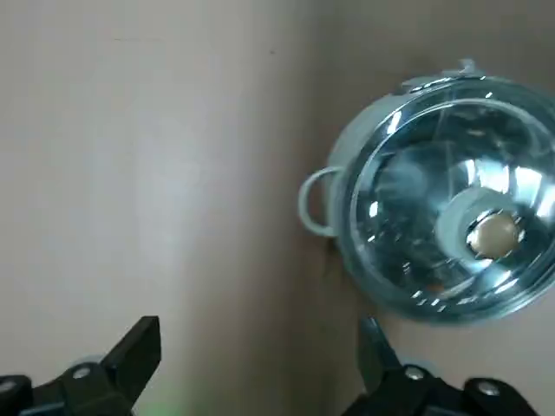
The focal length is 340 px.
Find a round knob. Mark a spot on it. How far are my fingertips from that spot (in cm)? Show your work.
Where the fingertips would meet: pixel (261, 321), depth ≈ 15.6 cm
Round knob: pixel (493, 235), depth ≈ 25.4 cm
Ahead = object depth - fingertip depth = 25.4 - 15.6 = 9.8 cm
Right of the fingertips ≈ 17.2 cm
Down from the fingertips ≈ -3.4 cm
Straight-line distance = sqrt(ahead^2 + right^2 + down^2) = sqrt(9.8^2 + 17.2^2 + (-3.4)^2) = 20.1 cm
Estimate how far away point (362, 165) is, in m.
0.309
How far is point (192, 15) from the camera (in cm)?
39.9
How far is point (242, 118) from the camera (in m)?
0.427
